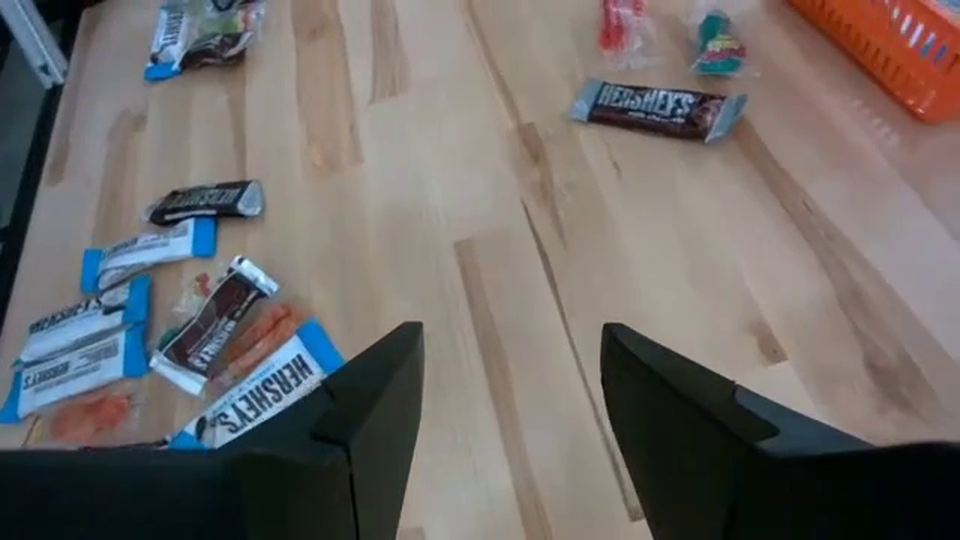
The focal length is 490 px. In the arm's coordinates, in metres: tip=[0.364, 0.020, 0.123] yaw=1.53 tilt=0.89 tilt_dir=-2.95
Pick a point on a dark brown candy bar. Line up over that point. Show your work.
Dark brown candy bar: pixel (675, 113)
Where the gripper would land: (581, 441)
Offset right in the picture ≈ 0.068 m
Offset up in the picture ≈ 0.167 m
Picture right, in the arm's axes = (cos(yaw), sin(yaw)) = (cos(1.53), sin(1.53)) = (0.041, 0.999)
Picture up, in the arm's axes = (-sin(yaw), cos(yaw)) = (-0.999, 0.041)
Move = offset right × picture right + offset up × picture up = 0.068 × (0.041, 0.999) + 0.167 × (-0.999, 0.041) = (-0.164, 0.075) m
Goal = tip + move = (0.364, 0.020) + (-0.164, 0.075) = (0.200, 0.095) m
Distance to move = √((-0.164)² + 0.075²) = 0.180 m
Lined up before the move (within 0.02 m)? 0.180 ≥ 0.02, so no
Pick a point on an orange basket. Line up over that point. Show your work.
Orange basket: pixel (897, 35)
Where the gripper would land: (581, 441)
Offset right in the picture ≈ 0.166 m
Offset up in the picture ≈ 0.170 m
Picture right, in the arm's axes = (cos(yaw), sin(yaw)) = (cos(1.53), sin(1.53)) = (0.041, 0.999)
Picture up, in the arm's axes = (-sin(yaw), cos(yaw)) = (-0.999, 0.041)
Move = offset right × picture right + offset up × picture up = 0.166 × (0.041, 0.999) + 0.170 × (-0.999, 0.041) = (-0.163, 0.173) m
Goal = tip + move = (0.364, 0.020) + (-0.163, 0.173) = (0.201, 0.193) m
Distance to move = √((-0.163)² + 0.173²) = 0.238 m
Lined up before the move (within 0.02 m)? 0.238 ≥ 0.02, so no
